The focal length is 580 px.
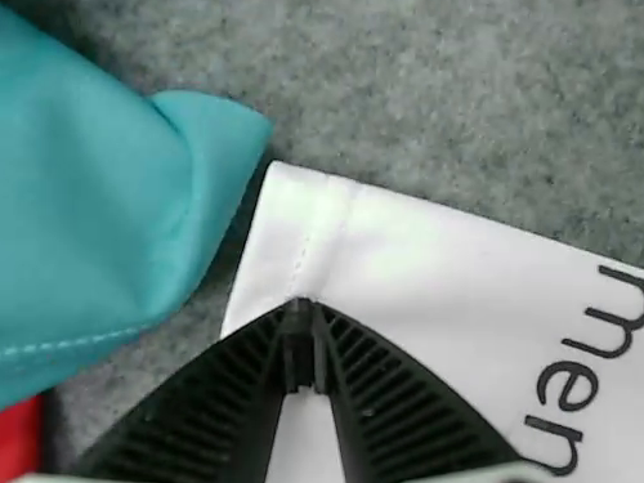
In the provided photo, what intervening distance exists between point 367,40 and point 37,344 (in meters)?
0.084

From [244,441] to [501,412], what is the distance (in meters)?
0.061

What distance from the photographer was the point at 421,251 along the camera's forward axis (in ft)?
0.395

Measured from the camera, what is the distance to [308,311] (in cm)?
11.7

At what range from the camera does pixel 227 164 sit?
107mm

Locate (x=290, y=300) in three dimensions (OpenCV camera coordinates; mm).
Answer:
(-6, 12, 120)

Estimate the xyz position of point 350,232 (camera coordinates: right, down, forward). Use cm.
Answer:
(0.6, -0.2, 11.9)

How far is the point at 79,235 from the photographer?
0.099 meters

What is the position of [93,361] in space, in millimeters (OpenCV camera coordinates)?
(-42, 22, 109)

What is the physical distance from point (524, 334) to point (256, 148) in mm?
67

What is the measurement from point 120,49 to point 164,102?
2.0 centimetres

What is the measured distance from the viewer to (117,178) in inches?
4.09

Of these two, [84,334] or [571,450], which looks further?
[571,450]

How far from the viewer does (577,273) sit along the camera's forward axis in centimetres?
12.1

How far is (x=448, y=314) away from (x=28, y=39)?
97 mm

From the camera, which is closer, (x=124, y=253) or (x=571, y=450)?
(x=124, y=253)

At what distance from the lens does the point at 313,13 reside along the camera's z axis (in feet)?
0.393

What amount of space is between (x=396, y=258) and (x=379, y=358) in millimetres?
23

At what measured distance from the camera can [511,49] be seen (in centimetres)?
12.1

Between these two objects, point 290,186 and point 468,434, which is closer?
point 468,434

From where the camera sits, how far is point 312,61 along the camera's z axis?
0.120 metres
